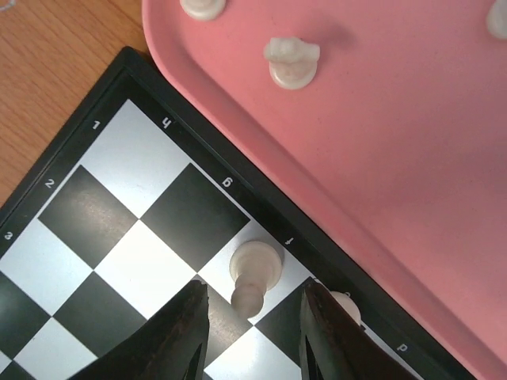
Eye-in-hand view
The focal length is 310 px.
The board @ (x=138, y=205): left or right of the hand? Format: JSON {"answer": "left"}
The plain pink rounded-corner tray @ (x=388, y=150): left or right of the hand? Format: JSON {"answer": "right"}
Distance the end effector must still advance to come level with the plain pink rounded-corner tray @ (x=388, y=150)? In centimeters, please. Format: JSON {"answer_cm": 4.6}
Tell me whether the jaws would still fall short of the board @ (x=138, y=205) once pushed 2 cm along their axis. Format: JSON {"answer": true}
